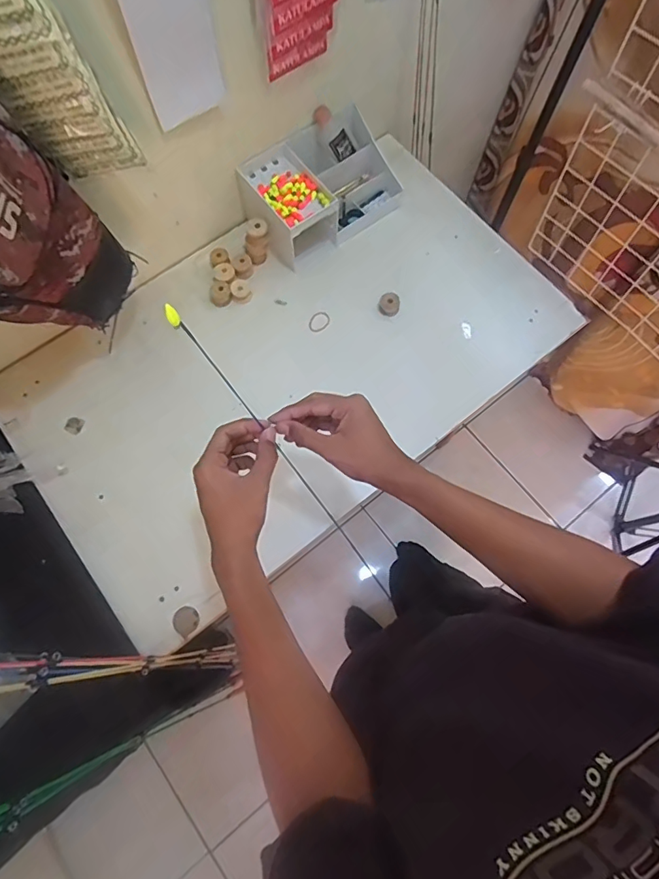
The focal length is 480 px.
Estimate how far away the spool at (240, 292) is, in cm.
77.2
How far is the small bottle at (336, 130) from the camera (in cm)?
77.9
